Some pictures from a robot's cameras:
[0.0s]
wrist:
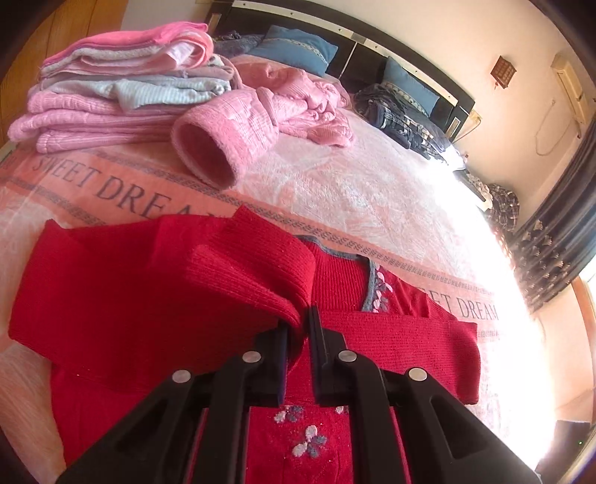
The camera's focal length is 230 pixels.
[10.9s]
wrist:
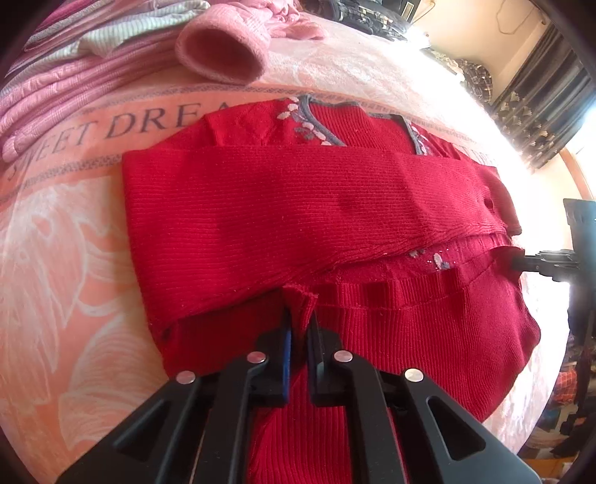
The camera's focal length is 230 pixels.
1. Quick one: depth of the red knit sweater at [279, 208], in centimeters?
Roughly 15.5 cm
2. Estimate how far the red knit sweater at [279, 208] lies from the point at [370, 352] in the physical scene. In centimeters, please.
Roughly 11.4 cm
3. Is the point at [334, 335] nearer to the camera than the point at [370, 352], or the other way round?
The point at [334, 335]
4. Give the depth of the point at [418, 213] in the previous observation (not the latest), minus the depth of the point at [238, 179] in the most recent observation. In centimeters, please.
32.3 cm
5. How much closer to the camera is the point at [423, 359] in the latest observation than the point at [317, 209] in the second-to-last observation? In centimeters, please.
19.1 cm
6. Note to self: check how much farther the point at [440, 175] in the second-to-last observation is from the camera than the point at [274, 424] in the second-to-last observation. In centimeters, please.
Roughly 74.0 cm
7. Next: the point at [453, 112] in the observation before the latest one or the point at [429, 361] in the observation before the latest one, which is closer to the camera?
The point at [429, 361] in the observation before the latest one
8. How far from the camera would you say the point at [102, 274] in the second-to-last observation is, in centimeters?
Roughly 15.5 cm
